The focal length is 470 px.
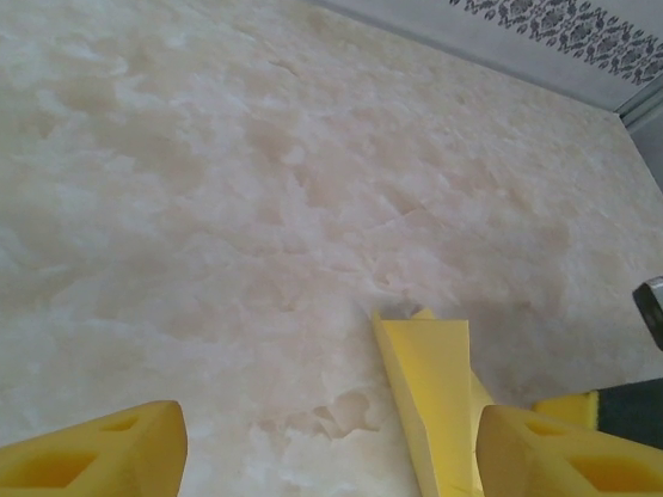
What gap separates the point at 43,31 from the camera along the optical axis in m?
0.332

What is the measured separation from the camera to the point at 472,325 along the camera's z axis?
38.2 cm

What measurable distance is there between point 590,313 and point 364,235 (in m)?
0.258

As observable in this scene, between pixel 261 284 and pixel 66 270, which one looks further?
pixel 261 284

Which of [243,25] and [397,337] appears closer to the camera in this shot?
[397,337]

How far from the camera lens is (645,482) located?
0.067m

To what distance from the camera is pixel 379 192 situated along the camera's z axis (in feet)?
1.340

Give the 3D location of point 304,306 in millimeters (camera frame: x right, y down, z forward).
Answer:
(-19, 39, 320)

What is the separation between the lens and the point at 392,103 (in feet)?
1.586

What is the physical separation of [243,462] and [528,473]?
213mm

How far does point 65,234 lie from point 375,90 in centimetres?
32.9

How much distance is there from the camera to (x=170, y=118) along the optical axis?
1.132ft

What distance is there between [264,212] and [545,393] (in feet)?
0.885

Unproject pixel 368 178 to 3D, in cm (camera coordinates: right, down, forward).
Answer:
(3.2, -6.1, 41.1)

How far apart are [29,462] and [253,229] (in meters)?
0.266

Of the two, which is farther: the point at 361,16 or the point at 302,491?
the point at 361,16

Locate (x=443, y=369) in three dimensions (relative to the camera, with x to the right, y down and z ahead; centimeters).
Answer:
(6.9, 7.5, 29.0)

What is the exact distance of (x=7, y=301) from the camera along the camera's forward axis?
0.787 ft

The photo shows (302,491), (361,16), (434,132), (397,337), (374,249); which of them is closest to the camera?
(302,491)

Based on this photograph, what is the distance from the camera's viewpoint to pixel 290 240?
0.341 m

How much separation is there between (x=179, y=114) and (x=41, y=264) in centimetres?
15.3

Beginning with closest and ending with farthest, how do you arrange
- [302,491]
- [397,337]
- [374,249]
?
[302,491] → [397,337] → [374,249]

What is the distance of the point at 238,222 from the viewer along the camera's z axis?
32.8 cm
